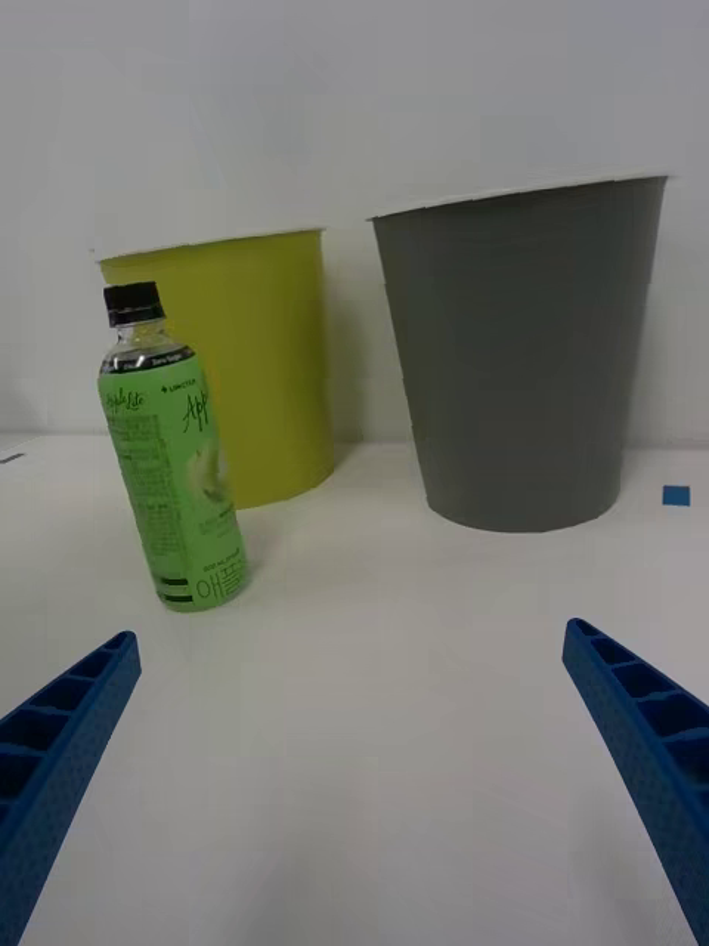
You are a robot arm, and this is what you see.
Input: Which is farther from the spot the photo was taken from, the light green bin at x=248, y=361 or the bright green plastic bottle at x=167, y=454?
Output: the light green bin
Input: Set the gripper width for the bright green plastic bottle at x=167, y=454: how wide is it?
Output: about 0.061 meters
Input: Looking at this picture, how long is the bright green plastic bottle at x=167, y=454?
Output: about 0.205 meters
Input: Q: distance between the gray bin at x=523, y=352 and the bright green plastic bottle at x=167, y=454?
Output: about 0.230 meters
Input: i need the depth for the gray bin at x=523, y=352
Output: about 0.371 meters
